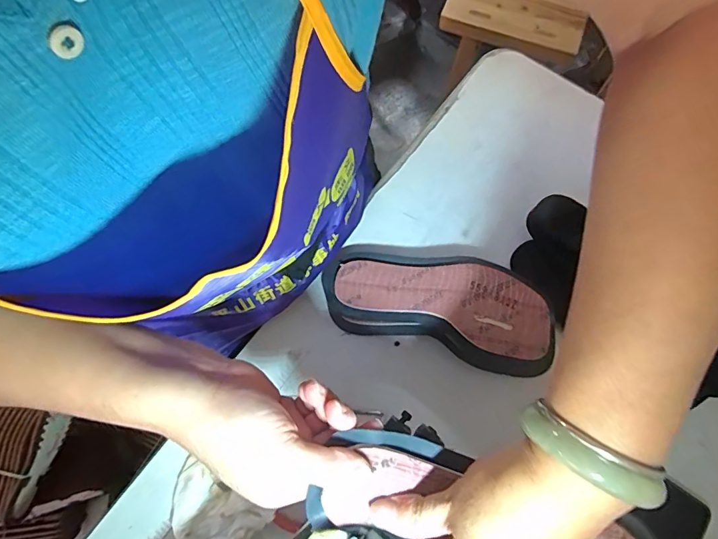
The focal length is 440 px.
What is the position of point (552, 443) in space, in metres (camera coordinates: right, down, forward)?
(0.090, 0.081, 0.195)

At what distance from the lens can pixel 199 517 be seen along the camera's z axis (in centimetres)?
45.2

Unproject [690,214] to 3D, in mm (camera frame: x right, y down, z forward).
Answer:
(126, -21, 154)

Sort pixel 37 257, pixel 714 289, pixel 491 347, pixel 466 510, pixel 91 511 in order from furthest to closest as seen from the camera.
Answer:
pixel 91 511 > pixel 491 347 > pixel 466 510 > pixel 37 257 > pixel 714 289

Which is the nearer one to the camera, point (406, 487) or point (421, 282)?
point (406, 487)

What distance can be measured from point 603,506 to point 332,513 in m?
0.16

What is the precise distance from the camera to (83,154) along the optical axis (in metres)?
0.18

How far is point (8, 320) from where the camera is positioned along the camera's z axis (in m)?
0.27

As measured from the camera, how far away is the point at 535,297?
0.45 meters

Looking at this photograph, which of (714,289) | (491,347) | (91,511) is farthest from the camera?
(91,511)

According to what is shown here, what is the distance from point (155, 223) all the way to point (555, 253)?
1.238 feet

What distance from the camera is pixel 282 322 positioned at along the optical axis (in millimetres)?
513

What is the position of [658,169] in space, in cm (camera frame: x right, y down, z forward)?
(11.8, -3.9, 16.1)

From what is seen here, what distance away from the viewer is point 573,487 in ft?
0.62

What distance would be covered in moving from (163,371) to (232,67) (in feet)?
0.57

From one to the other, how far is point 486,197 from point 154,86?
16.34 inches

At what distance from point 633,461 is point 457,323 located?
0.27m

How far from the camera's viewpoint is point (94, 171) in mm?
187

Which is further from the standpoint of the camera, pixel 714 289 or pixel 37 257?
pixel 37 257

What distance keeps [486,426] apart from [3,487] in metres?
0.93

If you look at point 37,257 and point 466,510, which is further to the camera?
point 466,510

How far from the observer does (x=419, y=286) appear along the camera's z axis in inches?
18.42

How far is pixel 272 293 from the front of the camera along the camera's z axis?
1.444ft
